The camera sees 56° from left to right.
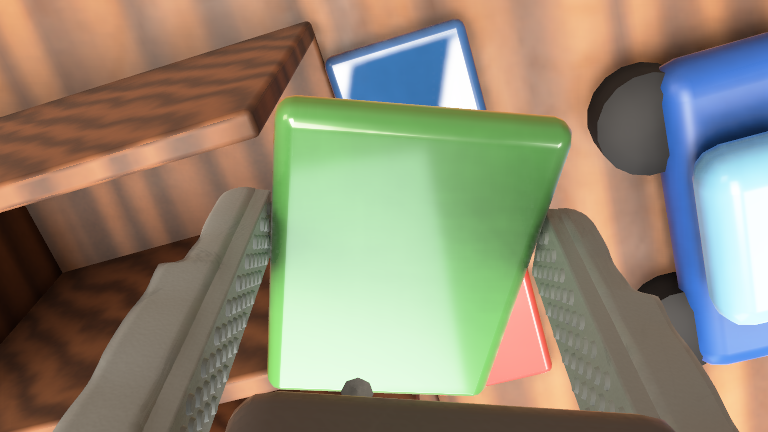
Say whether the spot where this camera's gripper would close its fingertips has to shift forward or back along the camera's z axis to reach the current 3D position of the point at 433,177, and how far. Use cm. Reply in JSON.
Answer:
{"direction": "back", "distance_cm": 2.1}

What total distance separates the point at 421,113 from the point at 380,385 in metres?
0.084

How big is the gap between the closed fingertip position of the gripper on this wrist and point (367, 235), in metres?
0.014

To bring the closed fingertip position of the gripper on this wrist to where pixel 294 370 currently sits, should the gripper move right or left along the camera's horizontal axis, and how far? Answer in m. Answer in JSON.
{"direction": "left", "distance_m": 0.028}

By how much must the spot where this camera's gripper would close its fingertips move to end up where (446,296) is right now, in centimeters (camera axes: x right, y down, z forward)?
(1.0, 1.6, 0.3)

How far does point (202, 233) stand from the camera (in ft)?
0.473

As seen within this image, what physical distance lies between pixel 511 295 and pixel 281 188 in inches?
2.43

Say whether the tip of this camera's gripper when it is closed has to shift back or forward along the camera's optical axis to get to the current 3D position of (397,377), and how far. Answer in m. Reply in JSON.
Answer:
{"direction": "forward", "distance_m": 0.023}

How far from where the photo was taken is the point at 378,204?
0.497 feet

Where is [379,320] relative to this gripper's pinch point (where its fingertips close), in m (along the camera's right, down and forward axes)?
(-0.006, 0.022, 0.007)

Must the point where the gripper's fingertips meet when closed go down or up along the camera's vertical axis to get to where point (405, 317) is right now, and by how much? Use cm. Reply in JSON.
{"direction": "down", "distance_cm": 2.1}

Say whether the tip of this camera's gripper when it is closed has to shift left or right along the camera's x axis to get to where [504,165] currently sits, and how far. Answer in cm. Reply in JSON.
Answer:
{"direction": "right", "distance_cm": 2.0}

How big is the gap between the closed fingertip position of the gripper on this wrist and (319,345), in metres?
0.038

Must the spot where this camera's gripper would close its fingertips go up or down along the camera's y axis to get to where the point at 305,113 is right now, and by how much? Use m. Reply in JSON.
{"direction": "up", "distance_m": 0.023}

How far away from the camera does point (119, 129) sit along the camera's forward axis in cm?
20.7

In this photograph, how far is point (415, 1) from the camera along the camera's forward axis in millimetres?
294

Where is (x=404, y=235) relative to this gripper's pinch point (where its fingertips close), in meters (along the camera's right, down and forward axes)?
(0.000, 0.001, -0.011)

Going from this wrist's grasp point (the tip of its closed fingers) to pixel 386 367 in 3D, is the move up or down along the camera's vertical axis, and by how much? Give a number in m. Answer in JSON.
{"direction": "down", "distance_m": 0.036}

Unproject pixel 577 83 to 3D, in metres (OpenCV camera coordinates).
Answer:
(0.082, -0.056, 0.307)

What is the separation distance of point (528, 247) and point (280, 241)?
2.17 inches
